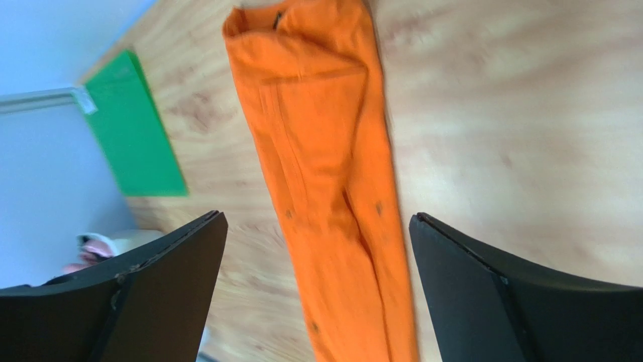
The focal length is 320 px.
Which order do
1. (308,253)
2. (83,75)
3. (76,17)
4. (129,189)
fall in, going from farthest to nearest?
1. (129,189)
2. (83,75)
3. (76,17)
4. (308,253)

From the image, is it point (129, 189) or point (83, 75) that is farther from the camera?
point (129, 189)

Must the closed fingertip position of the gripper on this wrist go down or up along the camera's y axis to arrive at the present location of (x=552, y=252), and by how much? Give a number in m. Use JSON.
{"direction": "down", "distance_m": 0.039}

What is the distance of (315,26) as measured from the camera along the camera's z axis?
294mm

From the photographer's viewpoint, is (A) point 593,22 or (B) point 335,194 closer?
(A) point 593,22

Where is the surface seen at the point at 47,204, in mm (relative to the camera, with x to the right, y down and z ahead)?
(-593, 53, 706)

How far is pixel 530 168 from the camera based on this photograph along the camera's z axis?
238 millimetres

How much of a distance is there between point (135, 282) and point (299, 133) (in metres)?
0.270

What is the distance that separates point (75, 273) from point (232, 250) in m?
0.479

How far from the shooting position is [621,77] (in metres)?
0.193

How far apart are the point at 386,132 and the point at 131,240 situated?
1.895 ft

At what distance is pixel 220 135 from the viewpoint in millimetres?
450

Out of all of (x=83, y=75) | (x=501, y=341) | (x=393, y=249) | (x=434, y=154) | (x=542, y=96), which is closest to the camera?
(x=501, y=341)

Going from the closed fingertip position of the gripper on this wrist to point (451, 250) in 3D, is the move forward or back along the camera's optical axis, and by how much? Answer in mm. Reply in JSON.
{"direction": "back", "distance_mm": 48}

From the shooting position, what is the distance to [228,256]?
558mm

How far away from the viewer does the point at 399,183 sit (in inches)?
12.17

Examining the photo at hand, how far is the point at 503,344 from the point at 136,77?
1.981 ft

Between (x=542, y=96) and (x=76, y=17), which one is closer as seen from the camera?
(x=542, y=96)

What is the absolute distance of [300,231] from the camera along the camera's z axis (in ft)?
1.334

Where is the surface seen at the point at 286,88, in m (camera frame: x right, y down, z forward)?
(-0.031, -0.091, 0.324)

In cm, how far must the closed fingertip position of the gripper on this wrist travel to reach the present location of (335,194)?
20.1

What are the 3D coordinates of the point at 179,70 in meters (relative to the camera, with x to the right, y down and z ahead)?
(-0.195, -0.155, 0.455)

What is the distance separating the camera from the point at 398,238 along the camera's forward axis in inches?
12.90

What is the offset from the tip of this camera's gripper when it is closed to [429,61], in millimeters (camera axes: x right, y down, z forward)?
(89, -111, 105)

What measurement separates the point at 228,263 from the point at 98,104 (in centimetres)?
43.0

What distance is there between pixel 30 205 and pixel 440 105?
2.749 ft

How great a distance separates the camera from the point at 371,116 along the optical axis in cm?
29.4
